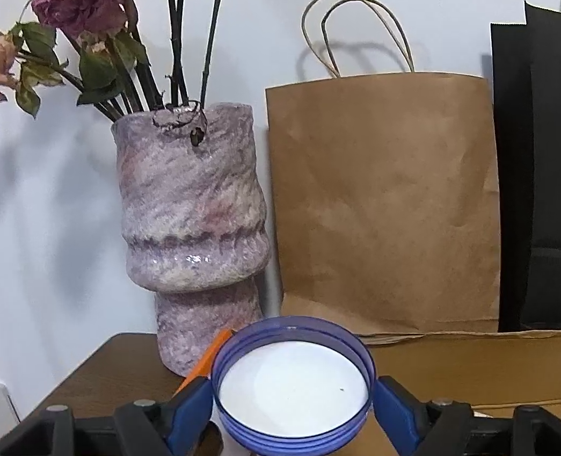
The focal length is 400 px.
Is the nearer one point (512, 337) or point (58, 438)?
point (58, 438)

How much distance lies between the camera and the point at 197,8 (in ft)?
1.28

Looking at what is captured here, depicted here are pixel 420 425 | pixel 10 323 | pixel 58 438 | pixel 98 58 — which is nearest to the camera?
pixel 58 438

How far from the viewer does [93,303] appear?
50.1 centimetres

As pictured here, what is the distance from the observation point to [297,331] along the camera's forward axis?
0.17m

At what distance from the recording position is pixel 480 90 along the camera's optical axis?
0.31m

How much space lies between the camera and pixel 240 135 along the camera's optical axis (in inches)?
12.72

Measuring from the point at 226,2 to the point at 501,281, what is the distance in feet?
1.29

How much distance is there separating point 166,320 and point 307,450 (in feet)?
0.83

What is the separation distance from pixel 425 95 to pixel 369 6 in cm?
10.2

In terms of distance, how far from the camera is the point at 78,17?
0.22 m

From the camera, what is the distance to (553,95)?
0.811ft

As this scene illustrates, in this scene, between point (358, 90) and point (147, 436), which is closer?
point (147, 436)

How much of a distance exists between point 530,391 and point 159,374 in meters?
0.34

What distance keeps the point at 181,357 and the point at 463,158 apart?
308mm

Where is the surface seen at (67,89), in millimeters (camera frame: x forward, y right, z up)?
(443, -271, 187)

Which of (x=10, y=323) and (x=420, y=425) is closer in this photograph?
(x=420, y=425)

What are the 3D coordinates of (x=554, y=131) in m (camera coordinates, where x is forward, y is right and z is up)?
(0.252, 0.209, 0.083)

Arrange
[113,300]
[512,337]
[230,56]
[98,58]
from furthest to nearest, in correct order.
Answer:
[113,300]
[230,56]
[98,58]
[512,337]

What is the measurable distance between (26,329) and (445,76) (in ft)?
2.20

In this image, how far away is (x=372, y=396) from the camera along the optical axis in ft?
0.45

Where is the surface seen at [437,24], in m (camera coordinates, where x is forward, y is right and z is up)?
(0.348, 0.154, 0.212)

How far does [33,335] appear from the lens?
0.54 m
